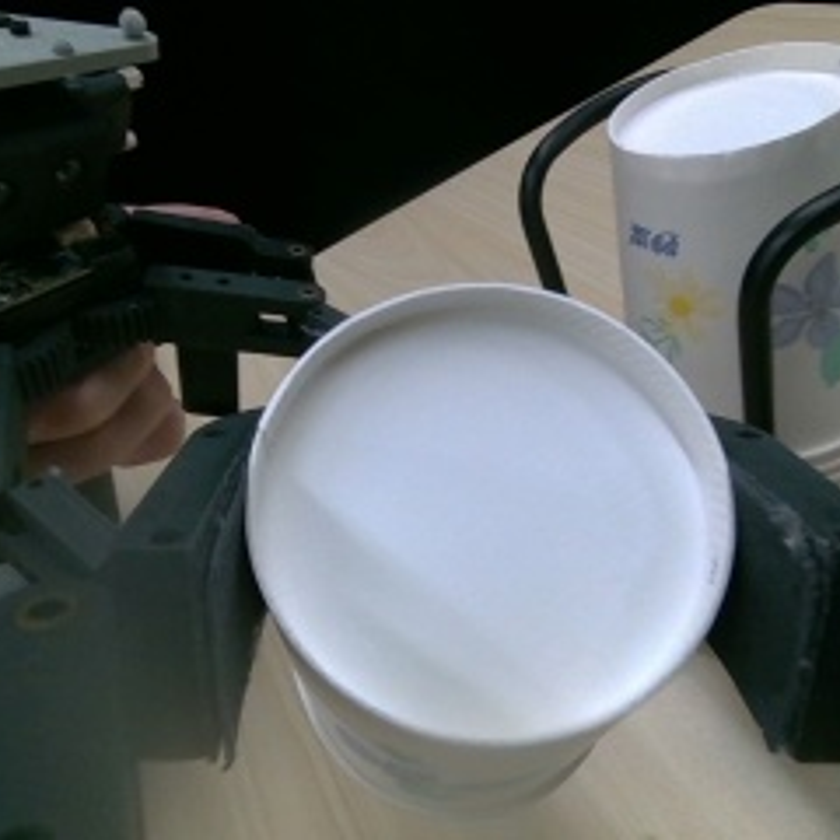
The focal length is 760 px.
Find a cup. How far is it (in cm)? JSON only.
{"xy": [491, 519], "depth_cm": 8.3}
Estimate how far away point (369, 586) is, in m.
0.081
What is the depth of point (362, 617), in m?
0.079
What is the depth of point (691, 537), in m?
0.082
